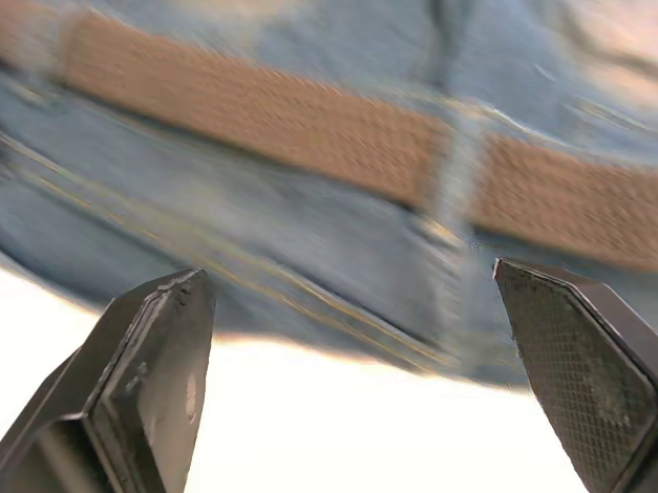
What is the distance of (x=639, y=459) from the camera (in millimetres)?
59

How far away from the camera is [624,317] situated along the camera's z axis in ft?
0.214

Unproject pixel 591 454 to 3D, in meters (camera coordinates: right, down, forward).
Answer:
(0.043, 0.034, 0.066)

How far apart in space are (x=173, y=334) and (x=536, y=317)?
0.071 meters

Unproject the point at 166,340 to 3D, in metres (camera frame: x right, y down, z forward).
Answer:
(-0.028, 0.016, 0.070)

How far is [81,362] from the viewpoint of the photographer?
0.061 metres

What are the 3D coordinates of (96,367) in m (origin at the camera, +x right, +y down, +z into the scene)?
(-0.035, 0.018, 0.060)

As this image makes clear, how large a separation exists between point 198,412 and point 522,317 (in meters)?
0.072

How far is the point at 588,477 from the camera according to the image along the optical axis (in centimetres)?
6.6

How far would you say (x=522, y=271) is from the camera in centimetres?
9.0

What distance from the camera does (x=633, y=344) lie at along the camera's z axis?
61 mm

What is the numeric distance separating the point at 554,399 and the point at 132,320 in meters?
0.077

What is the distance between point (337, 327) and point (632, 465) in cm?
8.4

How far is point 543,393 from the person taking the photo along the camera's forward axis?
80mm

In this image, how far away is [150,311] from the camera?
6.6 cm

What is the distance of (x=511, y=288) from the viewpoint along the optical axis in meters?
0.096

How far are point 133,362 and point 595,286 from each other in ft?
0.255

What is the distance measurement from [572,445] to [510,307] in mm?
33
